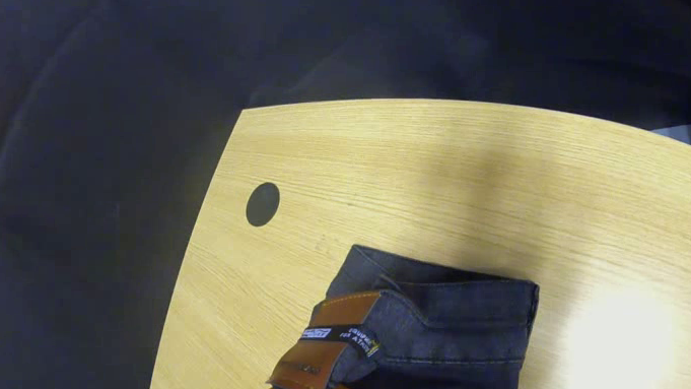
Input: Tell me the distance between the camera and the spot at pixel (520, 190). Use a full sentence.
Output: From where the picture was taken, the spot at pixel (520, 190) is about 21.9 cm away.
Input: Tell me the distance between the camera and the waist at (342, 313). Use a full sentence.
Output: From where the picture was taken, the waist at (342, 313) is about 14.8 cm away.
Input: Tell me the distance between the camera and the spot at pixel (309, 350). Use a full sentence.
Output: From where the picture was taken, the spot at pixel (309, 350) is about 13.0 cm away.
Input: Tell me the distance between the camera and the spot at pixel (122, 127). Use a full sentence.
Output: From where the picture was taken, the spot at pixel (122, 127) is about 30.5 cm away.
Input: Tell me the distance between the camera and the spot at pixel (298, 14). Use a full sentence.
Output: From where the picture was taken, the spot at pixel (298, 14) is about 42.7 cm away.
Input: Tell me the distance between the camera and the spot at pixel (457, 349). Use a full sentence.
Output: From where the picture was taken, the spot at pixel (457, 349) is about 17.2 cm away.
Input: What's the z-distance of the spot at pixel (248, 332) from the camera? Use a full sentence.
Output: The camera is separated from the spot at pixel (248, 332) by 29.1 cm.
